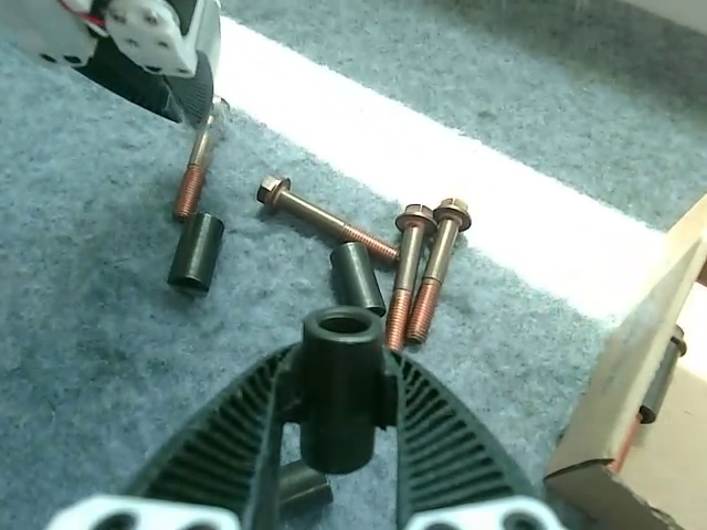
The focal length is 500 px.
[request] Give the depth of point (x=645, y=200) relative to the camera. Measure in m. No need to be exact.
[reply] 0.27
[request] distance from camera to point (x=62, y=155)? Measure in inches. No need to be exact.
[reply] 10
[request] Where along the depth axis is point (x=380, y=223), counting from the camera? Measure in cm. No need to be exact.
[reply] 25
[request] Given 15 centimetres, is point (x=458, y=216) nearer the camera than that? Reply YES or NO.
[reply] NO
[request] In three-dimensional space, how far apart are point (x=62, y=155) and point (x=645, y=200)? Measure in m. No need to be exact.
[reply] 0.31
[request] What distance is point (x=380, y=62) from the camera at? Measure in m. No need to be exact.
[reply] 0.31
